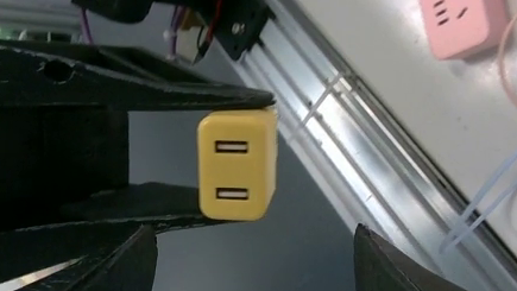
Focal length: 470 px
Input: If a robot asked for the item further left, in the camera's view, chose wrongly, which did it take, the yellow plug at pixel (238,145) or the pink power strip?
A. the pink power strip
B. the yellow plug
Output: A.
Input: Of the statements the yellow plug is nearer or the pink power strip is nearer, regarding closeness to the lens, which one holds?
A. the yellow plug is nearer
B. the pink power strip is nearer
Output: A.
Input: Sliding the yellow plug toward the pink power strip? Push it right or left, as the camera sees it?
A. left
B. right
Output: B.
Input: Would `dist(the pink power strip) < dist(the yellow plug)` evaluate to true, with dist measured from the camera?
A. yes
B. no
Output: B.
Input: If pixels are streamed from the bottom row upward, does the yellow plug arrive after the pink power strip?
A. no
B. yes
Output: A.
